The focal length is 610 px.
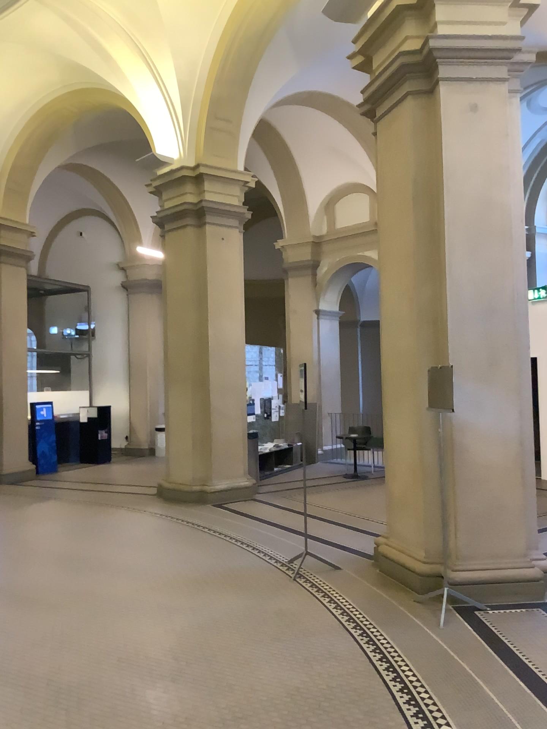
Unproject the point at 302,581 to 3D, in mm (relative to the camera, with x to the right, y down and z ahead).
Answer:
(239, 1808, 4887)

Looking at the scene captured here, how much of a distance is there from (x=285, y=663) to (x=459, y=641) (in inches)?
43.2

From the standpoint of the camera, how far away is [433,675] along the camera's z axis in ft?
10.9

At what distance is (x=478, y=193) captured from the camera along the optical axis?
4680 millimetres

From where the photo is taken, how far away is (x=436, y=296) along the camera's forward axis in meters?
4.70

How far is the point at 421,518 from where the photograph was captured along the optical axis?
15.8 ft

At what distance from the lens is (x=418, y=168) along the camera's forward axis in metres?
4.86

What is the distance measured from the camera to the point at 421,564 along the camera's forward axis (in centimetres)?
475

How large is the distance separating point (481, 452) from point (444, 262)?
147 cm

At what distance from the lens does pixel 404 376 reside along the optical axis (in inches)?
194

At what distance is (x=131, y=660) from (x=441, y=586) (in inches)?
88.8

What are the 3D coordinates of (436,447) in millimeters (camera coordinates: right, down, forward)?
(1252, 693, 4645)

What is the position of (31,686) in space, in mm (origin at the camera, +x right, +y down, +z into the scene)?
(-1306, 1788, 3289)

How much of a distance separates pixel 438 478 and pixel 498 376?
905 mm

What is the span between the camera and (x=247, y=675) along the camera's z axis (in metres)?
3.35

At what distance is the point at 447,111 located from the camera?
4.70 meters
